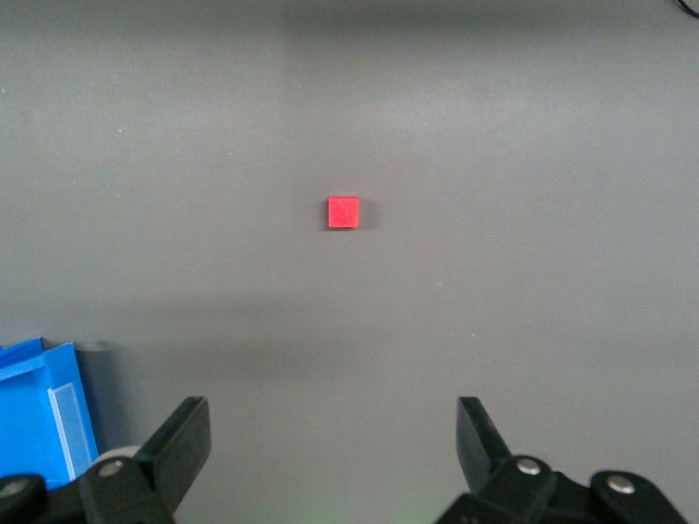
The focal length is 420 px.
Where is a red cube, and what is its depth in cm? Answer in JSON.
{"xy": [343, 207], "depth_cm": 53.5}
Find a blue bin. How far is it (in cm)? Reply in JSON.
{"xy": [47, 437], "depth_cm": 57.4}
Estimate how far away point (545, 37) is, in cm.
50.5
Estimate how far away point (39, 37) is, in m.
0.510
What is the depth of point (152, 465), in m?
0.114
